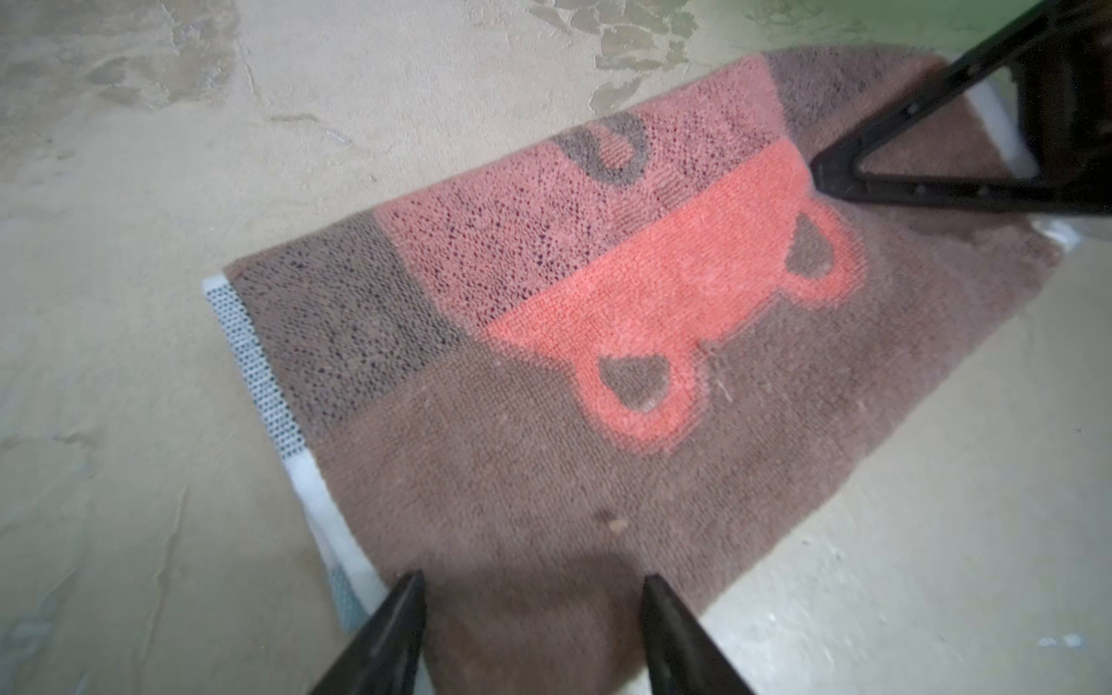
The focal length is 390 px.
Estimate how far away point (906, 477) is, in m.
0.131
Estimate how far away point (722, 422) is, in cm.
11.6
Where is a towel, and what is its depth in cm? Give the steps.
Location: (581, 363)
Endpoints: (573, 129), (756, 560)
Size in the image = √((756 - 573)² + (560 - 129)²) = 468 px
True size ≈ 14.5 cm
Depth = focal length · true size / size in the image = 390 · 14.5 / 468 = 12.1 cm
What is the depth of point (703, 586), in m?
0.104
